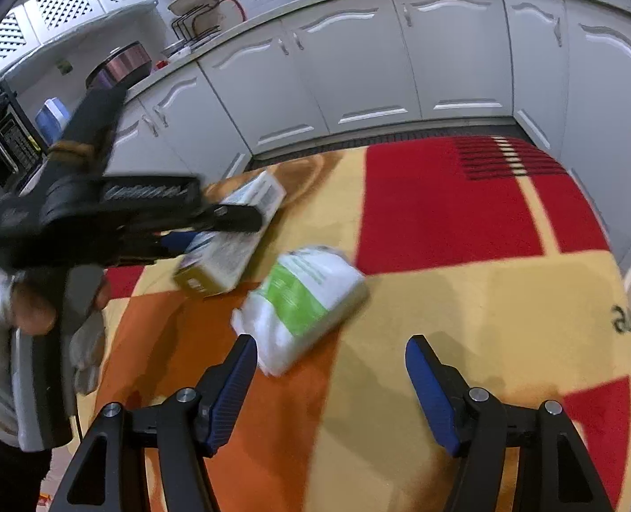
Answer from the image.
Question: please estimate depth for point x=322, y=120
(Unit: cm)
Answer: 122.5 centimeters.

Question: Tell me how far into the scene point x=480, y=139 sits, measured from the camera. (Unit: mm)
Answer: 208 millimeters.

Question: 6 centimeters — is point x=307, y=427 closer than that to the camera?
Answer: No.

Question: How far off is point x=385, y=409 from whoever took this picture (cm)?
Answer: 11.4 centimeters.

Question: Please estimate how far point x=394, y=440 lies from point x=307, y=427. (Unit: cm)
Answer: 4.5 centimeters.

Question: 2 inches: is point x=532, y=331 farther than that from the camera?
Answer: Yes.

